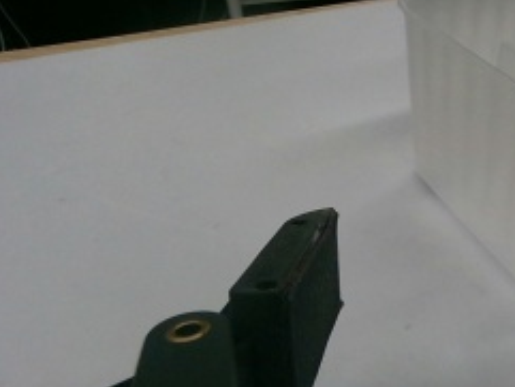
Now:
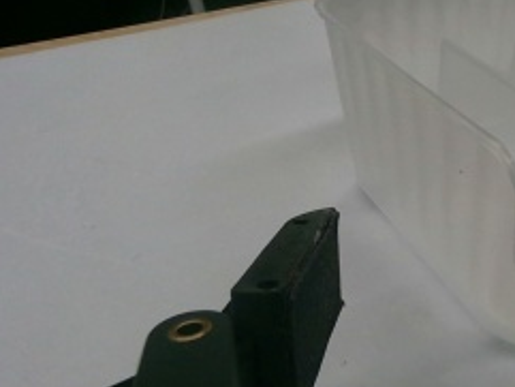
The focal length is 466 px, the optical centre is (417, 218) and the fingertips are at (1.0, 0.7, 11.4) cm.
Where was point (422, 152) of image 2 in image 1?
[493, 135]
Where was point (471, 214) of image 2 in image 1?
out of view
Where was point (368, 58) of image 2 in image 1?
[447, 49]
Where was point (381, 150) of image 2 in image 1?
[447, 137]
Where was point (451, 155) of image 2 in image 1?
out of view
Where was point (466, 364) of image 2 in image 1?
[514, 340]
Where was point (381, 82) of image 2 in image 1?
[458, 71]
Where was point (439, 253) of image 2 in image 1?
[495, 233]
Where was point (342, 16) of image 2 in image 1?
[421, 14]
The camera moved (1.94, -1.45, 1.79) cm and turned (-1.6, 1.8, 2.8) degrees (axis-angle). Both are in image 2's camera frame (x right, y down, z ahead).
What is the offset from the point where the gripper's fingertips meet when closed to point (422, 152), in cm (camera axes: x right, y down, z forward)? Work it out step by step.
Same point in image 1: (493, 135)
Lens distortion: small
With the camera's turn undone = (493, 135) rotated by (1.6, -1.8, -2.8) degrees = (474, 119)
Parallax in x = 474 - 422 = 52 px
Pixels from centre = 474 - 417 = 57 px
Depth = (focal length × move right - pixels from centre × move ahead) / parallax = (466 × 1.94 - 57 × 1.79) / 52 = (904.04 - 102.03) / 52 = 802.01 / 52 = 15.4 cm
Right of the camera = (x - centre x) × depth / focal length = (422 - 417) × 15.4 / 466 = 0.2 cm
Down from the camera = (y - centre y) × depth / focal length = (152 - 218) × 15.4 / 466 = -2.2 cm
Offset = (right, down, depth) - fingertips = (0.2, -2.2, 15.4) - (1.0, 0.7, 11.4) = (-0.8, -2.9, 4.0) cm
Would the fingertips close on that exact spot? no
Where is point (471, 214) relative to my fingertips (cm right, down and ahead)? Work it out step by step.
Same point in image 1: out of view, so can't triangulate
Estimated depth ≈ 14.3 cm
Right of the camera = (x - centre x) × depth / focal length = (471 - 417) × 14.3 / 466 = 1.7 cm
Down from the camera = (y - centre y) × depth / focal length = (214 - 218) × 14.3 / 466 = -0.1 cm
Offset = (right, down, depth) - fingertips = (1.7, -0.1, 14.3) - (1.0, 0.7, 11.4) = (0.7, -0.8, 2.9) cm
Would the fingertips close on that exact spot? no
